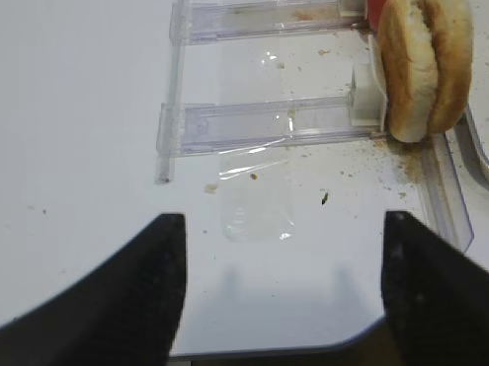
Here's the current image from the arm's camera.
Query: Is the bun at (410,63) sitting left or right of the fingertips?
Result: The answer is right.
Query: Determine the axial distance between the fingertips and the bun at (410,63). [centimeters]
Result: I'd say 14.5 cm.
